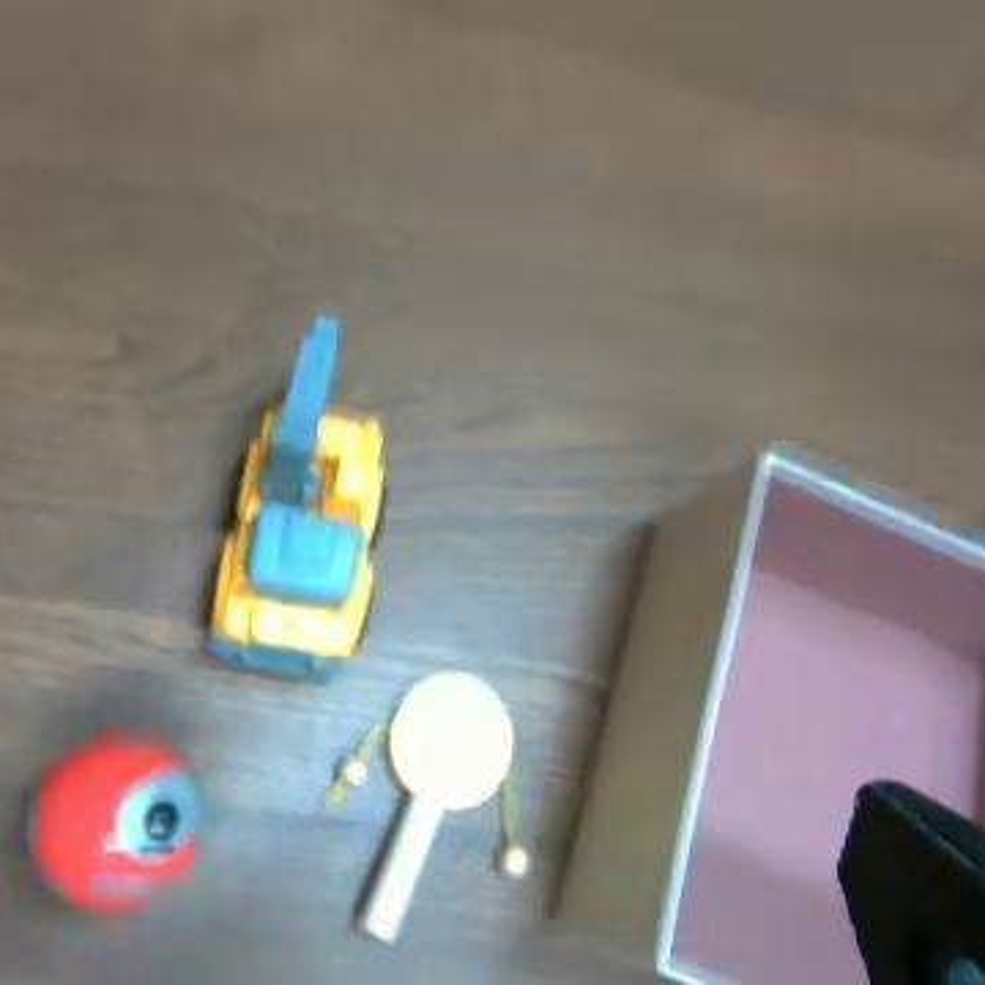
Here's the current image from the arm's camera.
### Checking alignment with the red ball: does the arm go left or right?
Left

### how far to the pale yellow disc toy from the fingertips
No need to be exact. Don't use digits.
Twenty-eight centimetres

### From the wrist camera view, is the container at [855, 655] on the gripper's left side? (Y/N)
N

